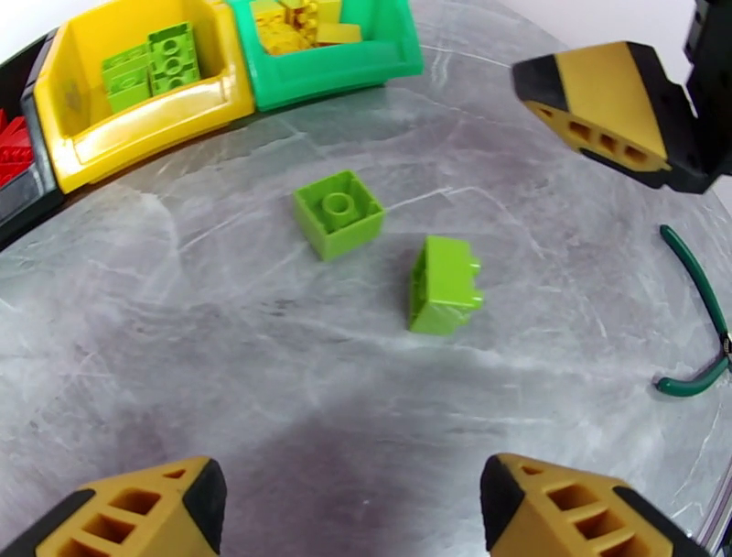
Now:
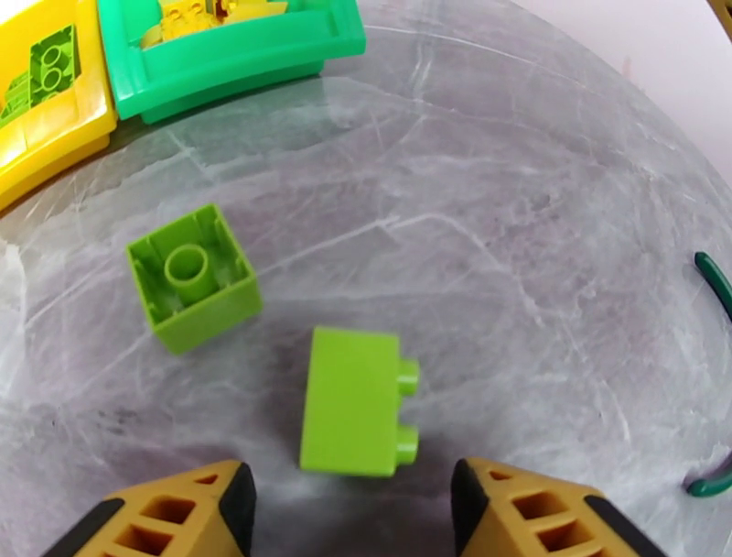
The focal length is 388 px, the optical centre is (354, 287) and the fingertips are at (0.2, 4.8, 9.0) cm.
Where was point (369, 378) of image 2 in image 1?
[456, 262]
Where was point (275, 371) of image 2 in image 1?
[388, 272]
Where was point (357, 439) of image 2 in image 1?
[454, 289]
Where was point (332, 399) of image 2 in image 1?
[440, 269]
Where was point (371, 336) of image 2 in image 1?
[455, 242]
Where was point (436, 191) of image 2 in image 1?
[474, 173]
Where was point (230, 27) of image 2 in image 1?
[334, 49]
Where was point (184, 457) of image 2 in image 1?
[332, 326]
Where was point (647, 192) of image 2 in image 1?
[623, 181]
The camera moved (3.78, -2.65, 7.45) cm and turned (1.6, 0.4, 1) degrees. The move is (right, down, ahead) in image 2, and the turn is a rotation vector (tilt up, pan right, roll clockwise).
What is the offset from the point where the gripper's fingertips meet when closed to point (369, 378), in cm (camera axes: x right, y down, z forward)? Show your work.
Match in image 1: (456, 262)
Lens distortion: small
Without the rotation = (456, 262) rotated by (-1.6, -0.4, -1) degrees = (453, 271)
Disparity in y = 271 − 378 = -107 px
Pixels from centre = 271 − 287 = -16 px
Depth = (focal length × move down − pixels from centre × move ahead) ÷ disparity = (388 × (-2.65) − (-16) × 7.45) ÷ (-107) = (-1028.2 − (-119.2)) ÷ (-107) = -909 ÷ (-107) = 8.5 cm
Right of the camera = (x − centre x) × depth ÷ focal length = (369 − 354) × 8.5 ÷ 388 = 0.3 cm
Down from the camera = (y − centre y) × depth ÷ focal length = (378 − 287) × 8.5 ÷ 388 = 2.0 cm
From the fingertips = (right, down, depth) − fingertips = (0.3, 2.0, 8.5) − (0.2, 4.8, 9.0) = (0.1, -2.8, -0.5) cm
Between the fingers? no
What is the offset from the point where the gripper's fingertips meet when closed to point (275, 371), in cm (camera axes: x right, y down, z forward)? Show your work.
Match in image 1: (388, 272)
Lens distortion: small
Without the rotation = (388, 272) rotated by (-1.6, -0.4, -1) degrees = (385, 282)
Disparity in x = 385 − 275 = 110 px
Pixels from centre = 385 − 354 = 31 px
Depth = (focal length × move right − pixels from centre × move ahead) ÷ disparity = (388 × 3.78 − 31 × 7.45) ÷ 110 = (1466.64 − 230.95) ÷ 110 = 1235.69 ÷ 110 = 11.2 cm
Right of the camera = (x − centre x) × depth ÷ focal length = (275 − 354) × 11.2 ÷ 388 = -2.3 cm
Down from the camera = (y − centre y) × depth ÷ focal length = (371 − 287) × 11.2 ÷ 388 = 2.4 cm
From the fingertips = (right, down, depth) − fingertips = (-2.3, 2.4, 11.2) − (0.2, 4.8, 9.0) = (-2.5, -2.4, 2.2) cm
Between the fingers? no
